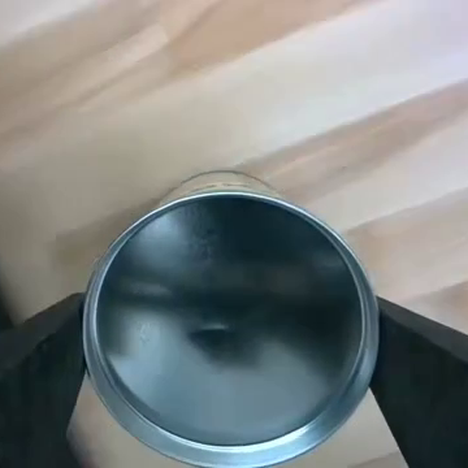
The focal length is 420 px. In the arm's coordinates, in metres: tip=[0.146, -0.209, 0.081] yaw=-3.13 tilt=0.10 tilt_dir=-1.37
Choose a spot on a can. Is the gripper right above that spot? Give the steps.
Can: at (229, 319)
Going straight down, the gripper lands at: (223, 311)
Error right in the picture ≈ 0.002 m
Error up in the picture ≈ 0.000 m
Picture right, in the arm's axes = (cos(yaw), sin(yaw)) = (cos(-3.13), sin(-3.13)) = (-1.000, -0.012)
Picture up, in the arm's axes = (-sin(yaw), cos(yaw)) = (0.012, -1.000)
Move = error right × picture right + error up × picture up = 0.002 × (-1.000, -0.012) + 0.000 × (0.012, -1.000) = (-0.002, 0.000) m
Target = tip + move = (0.146, -0.209) + (-0.002, 0.000) = (0.144, -0.209) m
Length of the move = √((-0.002)² + 0.000²) = 0.002 m
Lined up (within 0.02 m)? 0.002 < 0.02, so yes
